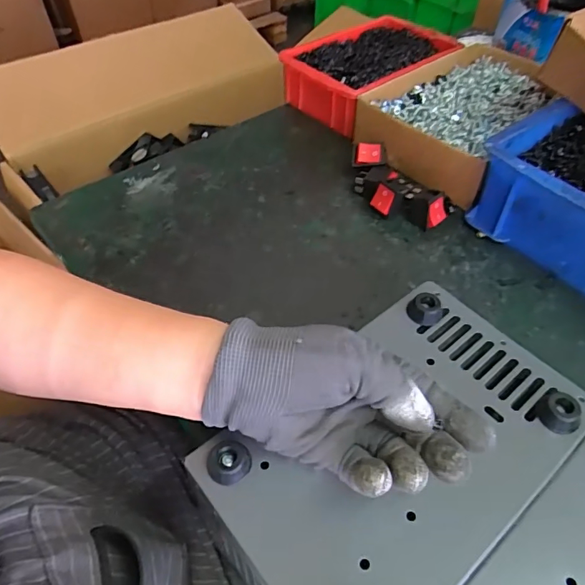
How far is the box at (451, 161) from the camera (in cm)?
52.2
